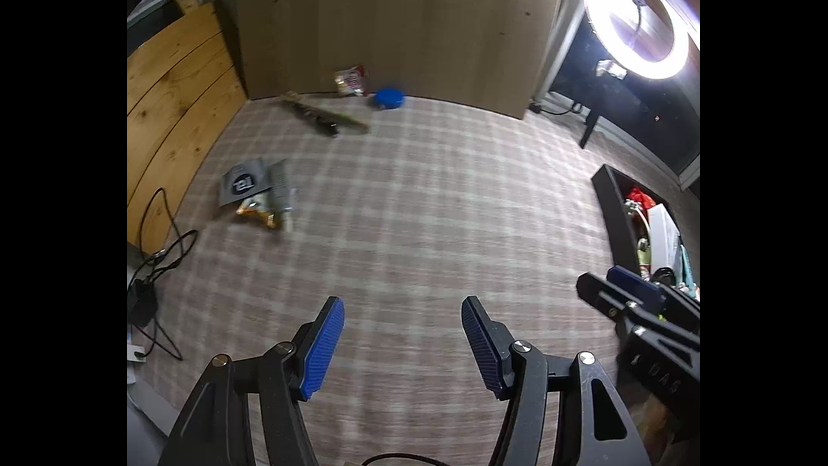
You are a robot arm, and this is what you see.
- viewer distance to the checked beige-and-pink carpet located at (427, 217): 27.1 cm
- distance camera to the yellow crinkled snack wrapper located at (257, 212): 24.1 cm
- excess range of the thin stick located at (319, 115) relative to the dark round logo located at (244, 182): 8.1 cm
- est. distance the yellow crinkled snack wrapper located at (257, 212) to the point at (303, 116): 19.1 cm
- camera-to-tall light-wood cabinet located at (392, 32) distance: 26.7 cm
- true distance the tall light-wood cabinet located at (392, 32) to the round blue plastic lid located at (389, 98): 11.8 cm
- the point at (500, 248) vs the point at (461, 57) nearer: the point at (500, 248)
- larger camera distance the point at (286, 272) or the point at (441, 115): the point at (441, 115)
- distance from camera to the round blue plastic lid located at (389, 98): 34.2 cm
